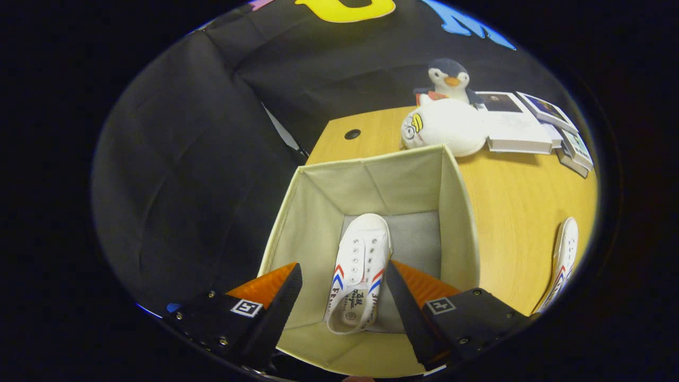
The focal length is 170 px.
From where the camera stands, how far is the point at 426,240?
0.27 metres

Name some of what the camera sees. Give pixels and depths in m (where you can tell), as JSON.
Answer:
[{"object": "wooden table", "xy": [520, 212]}, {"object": "white canvas shoe", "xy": [358, 273], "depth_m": 0.244}, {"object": "white plush toy", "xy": [445, 127], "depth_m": 0.271}, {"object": "storage box", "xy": [318, 223], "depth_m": 0.281}, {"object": "penguin plush", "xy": [450, 78]}]

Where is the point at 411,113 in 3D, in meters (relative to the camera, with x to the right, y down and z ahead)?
(0.160, -0.231, 0.348)

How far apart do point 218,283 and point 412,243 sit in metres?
0.77

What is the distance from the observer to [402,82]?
488 millimetres

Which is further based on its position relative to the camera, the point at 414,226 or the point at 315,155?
the point at 315,155

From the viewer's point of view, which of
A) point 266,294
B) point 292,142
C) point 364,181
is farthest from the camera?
point 292,142

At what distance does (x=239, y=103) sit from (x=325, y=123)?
44.8cm

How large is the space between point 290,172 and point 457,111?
0.82m

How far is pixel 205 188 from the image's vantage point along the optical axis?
0.53 metres

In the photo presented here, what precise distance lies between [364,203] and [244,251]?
2.150ft

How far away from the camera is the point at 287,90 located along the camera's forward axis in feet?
2.06

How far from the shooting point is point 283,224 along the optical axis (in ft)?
0.69

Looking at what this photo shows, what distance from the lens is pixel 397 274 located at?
0.12 m

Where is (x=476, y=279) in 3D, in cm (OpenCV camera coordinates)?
(9.7, 6.9, 8.6)

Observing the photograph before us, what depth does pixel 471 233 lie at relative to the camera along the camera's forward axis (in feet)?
0.35

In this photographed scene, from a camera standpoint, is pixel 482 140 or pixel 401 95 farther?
pixel 401 95

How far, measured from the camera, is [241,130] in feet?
2.04
